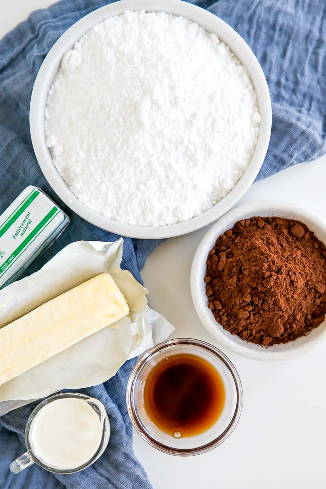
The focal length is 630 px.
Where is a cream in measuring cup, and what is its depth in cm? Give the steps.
Location: (65, 434)
Opposite edges: (10, 468), (104, 410)
Size in the image = √((104 - 10)² + (468 - 410)²) = 110 px
True size ≈ 8.5 cm
Depth = focal length × true size / size in the image = 630 × 8.5 / 110 = 48.7 cm
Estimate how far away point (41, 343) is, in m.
0.47
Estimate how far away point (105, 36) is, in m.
0.46
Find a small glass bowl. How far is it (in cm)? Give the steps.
Location: (196, 439)
Opposite edges: (146, 351), (220, 443)
Size in the image = √((220 - 146)² + (443 - 351)²) = 118 px
True size ≈ 9.1 cm
Depth = focal length × true size / size in the image = 630 × 9.1 / 118 = 48.6 cm
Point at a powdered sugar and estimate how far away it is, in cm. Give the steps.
Location: (151, 118)
Opposite edges: (94, 27), (205, 209)
Size in the image = √((205 - 94)² + (209 - 27)²) = 213 px
True size ≈ 15.4 cm
Depth = focal length × true size / size in the image = 630 × 15.4 / 213 = 45.5 cm
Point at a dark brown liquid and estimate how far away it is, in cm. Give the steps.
Location: (184, 394)
Opposite edges: (179, 354), (188, 435)
Size in the image = √((188 - 179)² + (435 - 354)²) = 81 px
True size ≈ 6.4 cm
Depth = focal length × true size / size in the image = 630 × 6.4 / 81 = 49.8 cm
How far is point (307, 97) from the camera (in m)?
0.52
